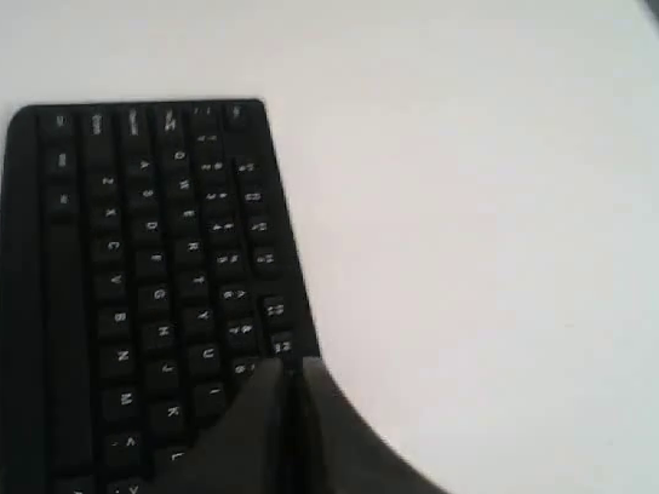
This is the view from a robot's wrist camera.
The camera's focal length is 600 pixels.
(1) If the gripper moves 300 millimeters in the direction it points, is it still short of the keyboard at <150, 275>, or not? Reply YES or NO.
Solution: NO
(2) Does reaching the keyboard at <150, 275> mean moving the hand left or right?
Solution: left
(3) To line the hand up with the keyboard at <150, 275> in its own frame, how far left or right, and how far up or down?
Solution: left: 64 millimeters, down: 32 millimeters
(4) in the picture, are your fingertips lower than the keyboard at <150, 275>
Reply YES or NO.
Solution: YES
